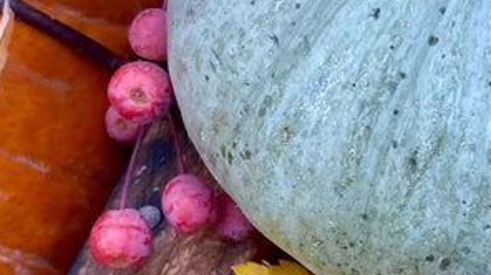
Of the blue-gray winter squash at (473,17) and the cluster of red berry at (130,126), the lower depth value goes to the blue-gray winter squash.
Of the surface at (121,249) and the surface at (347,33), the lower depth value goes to the surface at (347,33).
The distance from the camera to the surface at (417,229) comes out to 380 mm.
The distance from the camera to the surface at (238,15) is 393 mm.
